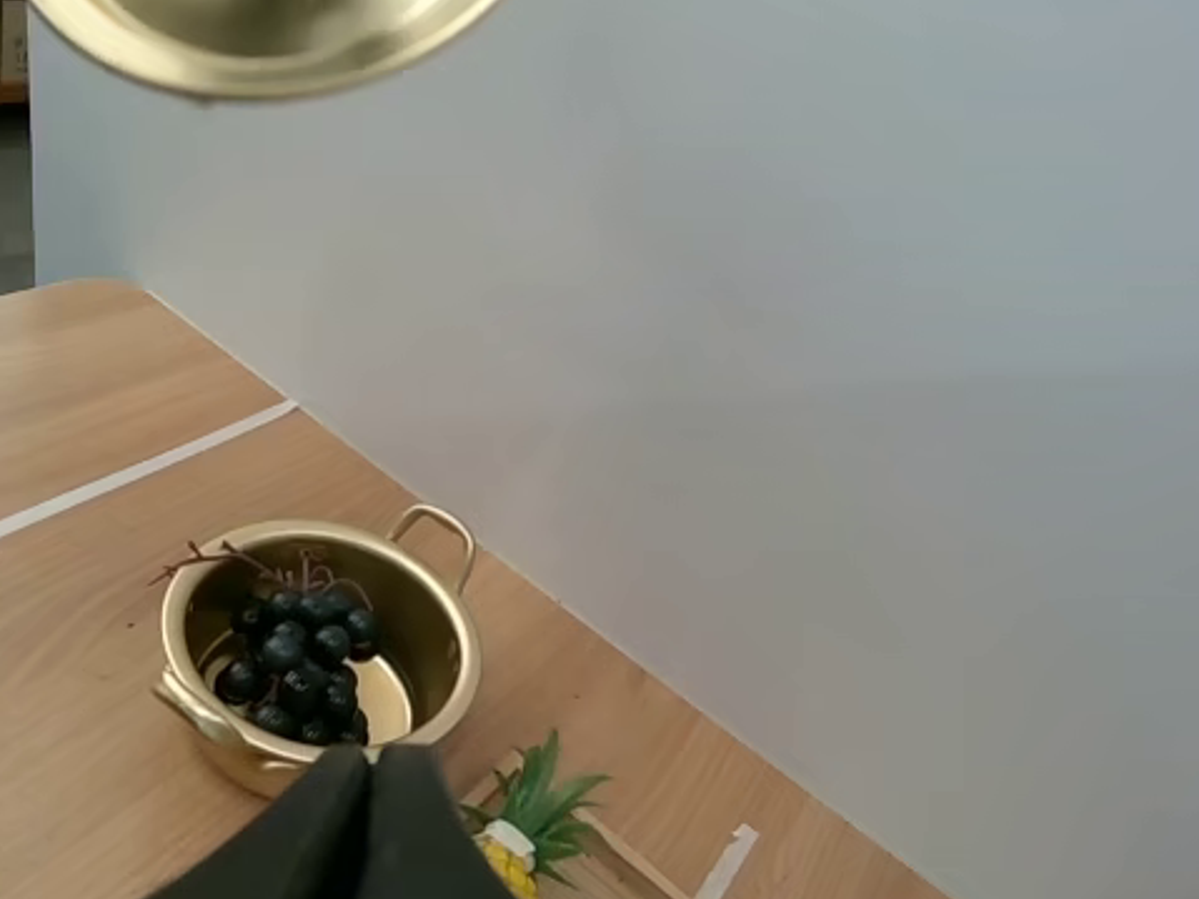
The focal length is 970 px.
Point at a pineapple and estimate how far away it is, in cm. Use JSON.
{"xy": [536, 835], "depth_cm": 47.3}
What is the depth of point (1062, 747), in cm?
51.2
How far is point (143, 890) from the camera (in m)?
0.446
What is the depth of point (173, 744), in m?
0.507
